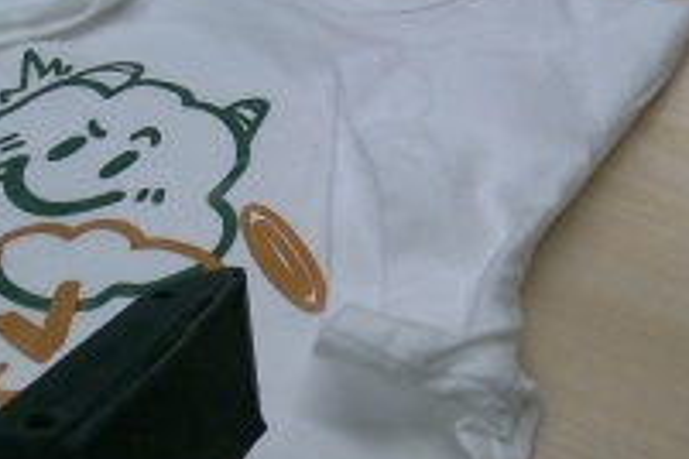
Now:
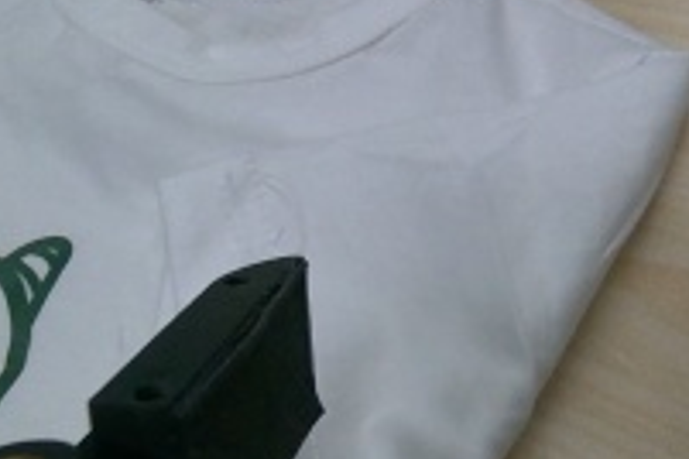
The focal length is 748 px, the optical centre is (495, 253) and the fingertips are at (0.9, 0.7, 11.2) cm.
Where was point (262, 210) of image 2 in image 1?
[404, 80]
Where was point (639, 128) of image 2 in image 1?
[657, 38]
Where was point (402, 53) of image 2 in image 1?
out of view
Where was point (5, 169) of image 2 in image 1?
[215, 59]
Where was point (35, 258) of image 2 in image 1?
[245, 109]
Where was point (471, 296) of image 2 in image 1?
[547, 121]
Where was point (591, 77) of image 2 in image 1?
[624, 13]
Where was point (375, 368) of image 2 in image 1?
[486, 162]
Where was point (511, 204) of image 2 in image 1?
[573, 77]
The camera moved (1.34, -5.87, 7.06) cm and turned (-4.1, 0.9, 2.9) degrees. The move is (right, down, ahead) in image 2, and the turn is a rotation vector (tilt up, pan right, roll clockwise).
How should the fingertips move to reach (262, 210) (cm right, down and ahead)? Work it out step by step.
Match in image 1: (404, 80)
Lens distortion: small
Without the rotation = (404, 80) rotated by (4.1, -0.9, -2.9) degrees = (380, 27)
Disparity in y = 27 − 210 = -183 px
Pixels from centre = 27 − 253 = -226 px
Depth = (focal length × move down − pixels from centre × move ahead) / disparity = (748 × (-5.87) − (-226) × 7.06) / (-183) = (-4390.76 − (-1595.56)) / (-183) = -2795.2 / (-183) = 15.3 cm
Right of the camera = (x − centre x) × depth / focal length = (262 − 495) × 15.3 / 748 = -4.8 cm
Down from the camera = (y − centre y) × depth / focal length = (210 − 253) × 15.3 / 748 = -0.9 cm
Offset = (right, down, depth) − fingertips = (-4.8, -0.9, 15.3) − (0.9, 0.7, 11.2) = (-5.7, -1.6, 4.1) cm
If I closed now, would that point be between the fingertips? no
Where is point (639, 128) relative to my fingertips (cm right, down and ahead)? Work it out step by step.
Match in image 1: (657, 38)
Lens distortion: small
Without the rotation = (657, 38) rotated by (4.1, -0.9, -2.9) degrees = (636, -28)
Disparity in y = -28 − 128 = -156 px
Pixels from centre = -28 − 253 = -281 px
Depth = (focal length × move down − pixels from centre × move ahead) / disparity = (748 × (-5.87) − (-281) × 7.06) / (-156) = (-4390.76 − (-1983.86)) / (-156) = -2406.9 / (-156) = 15.4 cm
Right of the camera = (x − centre x) × depth / focal length = (639 − 495) × 15.4 / 748 = 3.0 cm
Down from the camera = (y − centre y) × depth / focal length = (128 − 253) × 15.4 / 748 = -2.6 cm
Offset = (right, down, depth) − fingertips = (3.0, -2.6, 15.4) − (0.9, 0.7, 11.2) = (2.1, -3.3, 4.2) cm
If I closed now, would that point be between the fingertips? no
